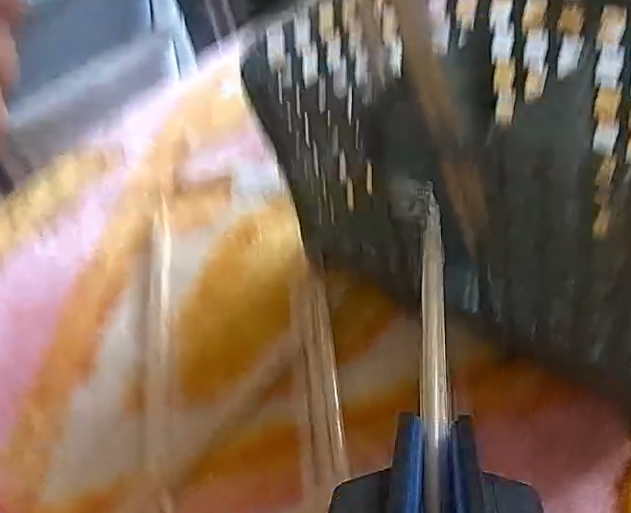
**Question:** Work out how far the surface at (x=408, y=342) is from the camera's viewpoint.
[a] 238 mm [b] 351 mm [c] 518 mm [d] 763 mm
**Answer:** a

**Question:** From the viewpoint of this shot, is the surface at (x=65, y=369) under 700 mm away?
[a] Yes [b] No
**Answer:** a

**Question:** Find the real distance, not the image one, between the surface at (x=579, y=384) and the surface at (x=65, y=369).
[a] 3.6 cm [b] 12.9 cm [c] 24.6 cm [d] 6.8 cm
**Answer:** c

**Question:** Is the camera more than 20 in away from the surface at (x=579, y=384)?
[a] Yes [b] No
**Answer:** b

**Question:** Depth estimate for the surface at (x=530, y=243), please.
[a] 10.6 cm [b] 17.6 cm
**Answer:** b

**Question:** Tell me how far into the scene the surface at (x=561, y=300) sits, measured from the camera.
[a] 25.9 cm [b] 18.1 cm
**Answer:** b

